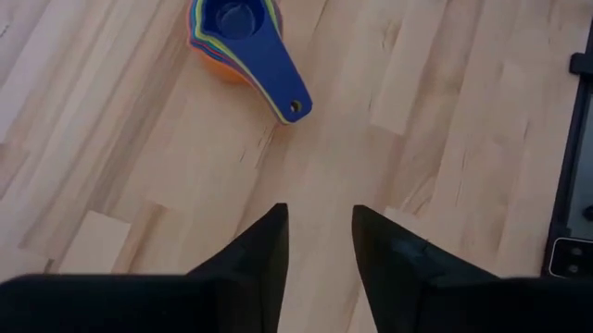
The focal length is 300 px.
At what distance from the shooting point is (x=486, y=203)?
0.337m

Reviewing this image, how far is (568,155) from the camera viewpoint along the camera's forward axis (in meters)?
0.361

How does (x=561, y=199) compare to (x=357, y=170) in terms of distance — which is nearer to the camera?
(x=357, y=170)

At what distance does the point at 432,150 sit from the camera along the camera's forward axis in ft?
1.103

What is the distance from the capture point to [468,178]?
1.109 feet

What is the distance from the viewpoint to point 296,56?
327 millimetres

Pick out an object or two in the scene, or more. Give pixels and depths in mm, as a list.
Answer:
- measuring cups [235,36]: 254 mm

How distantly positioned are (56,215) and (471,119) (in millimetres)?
443

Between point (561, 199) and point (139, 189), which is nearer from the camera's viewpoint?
point (139, 189)

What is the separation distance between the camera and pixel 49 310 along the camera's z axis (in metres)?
0.036

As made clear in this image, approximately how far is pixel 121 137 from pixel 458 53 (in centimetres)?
38.6

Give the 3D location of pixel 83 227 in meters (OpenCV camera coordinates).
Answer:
(-0.200, 0.054, 0.276)

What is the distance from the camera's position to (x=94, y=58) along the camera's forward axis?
0.296 metres

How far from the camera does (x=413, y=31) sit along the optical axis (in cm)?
35.2

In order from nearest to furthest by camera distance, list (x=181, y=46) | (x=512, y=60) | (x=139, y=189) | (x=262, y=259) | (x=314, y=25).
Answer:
1. (x=262, y=259)
2. (x=139, y=189)
3. (x=181, y=46)
4. (x=314, y=25)
5. (x=512, y=60)

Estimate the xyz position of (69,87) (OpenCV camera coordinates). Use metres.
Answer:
(-0.224, -0.080, 0.290)

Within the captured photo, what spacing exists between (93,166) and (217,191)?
119 mm

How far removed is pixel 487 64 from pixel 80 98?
453mm
